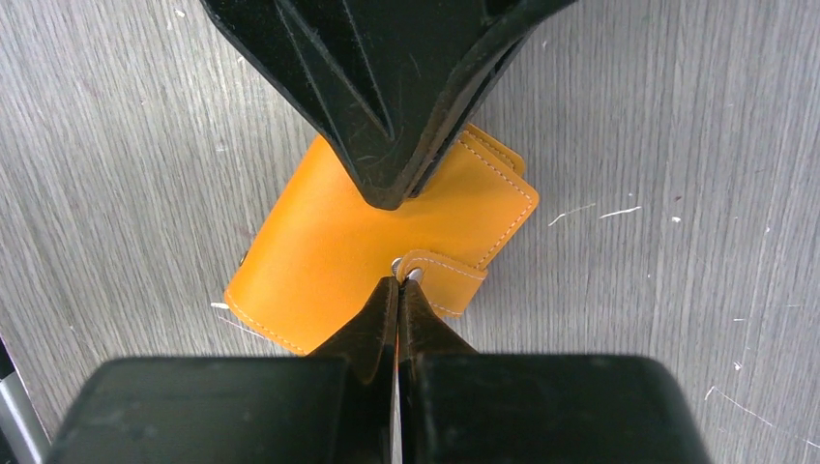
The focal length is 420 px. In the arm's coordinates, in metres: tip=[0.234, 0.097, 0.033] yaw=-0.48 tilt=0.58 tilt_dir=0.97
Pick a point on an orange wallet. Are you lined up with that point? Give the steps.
Orange wallet: pixel (329, 244)
Where the gripper would land: (392, 262)
Error right in the picture ≈ -0.023 m
Error up in the picture ≈ 0.015 m
Picture right, in the arm's axes = (cos(yaw), sin(yaw)) = (cos(-0.48), sin(-0.48)) = (0.887, -0.462)
Picture up, in the arm's axes = (-sin(yaw), cos(yaw)) = (0.462, 0.887)
Move = error right · picture right + error up · picture up = -0.023 · (0.887, -0.462) + 0.015 · (0.462, 0.887) = (-0.013, 0.024) m
Target = tip + move = (0.234, 0.097) + (-0.013, 0.024) = (0.221, 0.121) m
Length of the move = √((-0.013)² + 0.024²) = 0.027 m
Lined up (within 0.02 m)? 0.027 ≥ 0.02, so no
